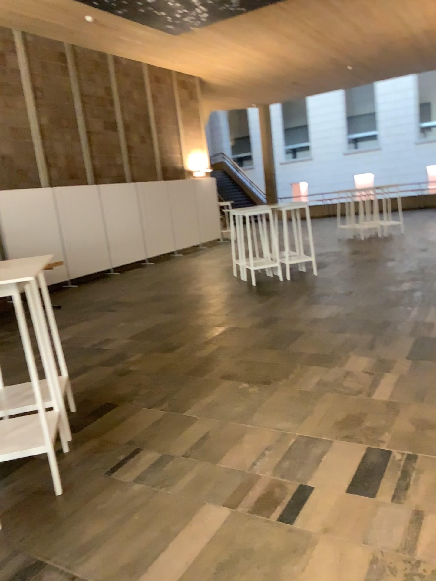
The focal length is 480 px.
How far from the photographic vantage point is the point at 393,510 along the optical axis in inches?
82.9

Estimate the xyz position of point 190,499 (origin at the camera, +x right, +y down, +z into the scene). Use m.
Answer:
(-0.13, 1.06, 2.37)

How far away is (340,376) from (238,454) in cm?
120

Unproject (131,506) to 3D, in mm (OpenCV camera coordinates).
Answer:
(-419, 1092, 2369)

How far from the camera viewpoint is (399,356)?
3.81 m

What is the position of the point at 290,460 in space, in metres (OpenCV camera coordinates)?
(0.40, 0.95, 2.58)

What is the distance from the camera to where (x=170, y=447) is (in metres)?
2.88

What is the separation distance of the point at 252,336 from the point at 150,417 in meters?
1.75

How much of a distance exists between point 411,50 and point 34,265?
9.72ft

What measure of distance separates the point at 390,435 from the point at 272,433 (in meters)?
0.67

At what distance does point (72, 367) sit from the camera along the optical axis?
14.4 ft

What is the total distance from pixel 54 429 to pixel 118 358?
1.63 metres

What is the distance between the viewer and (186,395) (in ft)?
11.8

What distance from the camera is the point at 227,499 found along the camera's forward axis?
2332 millimetres

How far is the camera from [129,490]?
8.20 ft

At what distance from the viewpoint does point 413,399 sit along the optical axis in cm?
308

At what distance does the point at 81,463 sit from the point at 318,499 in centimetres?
138

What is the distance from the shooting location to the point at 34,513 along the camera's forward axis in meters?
2.40
